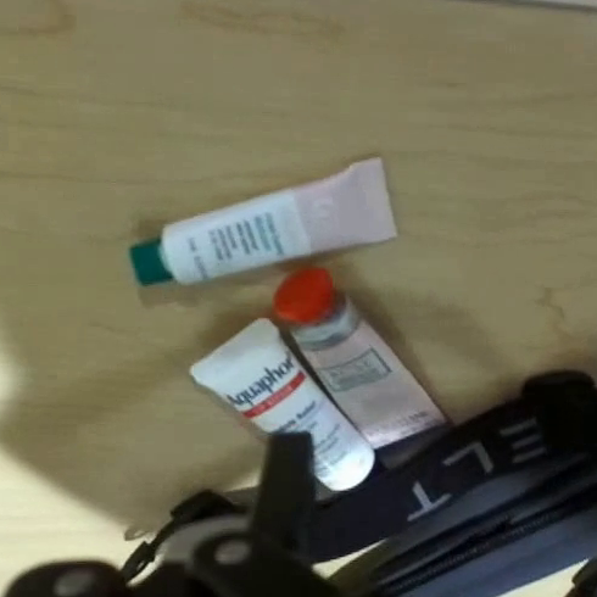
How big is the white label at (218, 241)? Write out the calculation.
Actual size ≈ 3.7 cm
Edges: (162, 256), (301, 221)
Apparent size = sqrt((301 - 162)^2 + (256 - 221)^2) = 143 px
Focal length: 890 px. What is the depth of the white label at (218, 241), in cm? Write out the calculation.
Depth = focal length * actual size / apparent size = 890 * 3.7 / 143 = 23.0 cm
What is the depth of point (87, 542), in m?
0.320
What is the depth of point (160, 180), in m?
0.228
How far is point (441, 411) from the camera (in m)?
0.287
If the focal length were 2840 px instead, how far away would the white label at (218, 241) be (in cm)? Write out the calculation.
Depth = focal length * actual size / apparent size = 2840 * 3.7 / 143 = 73.5 cm
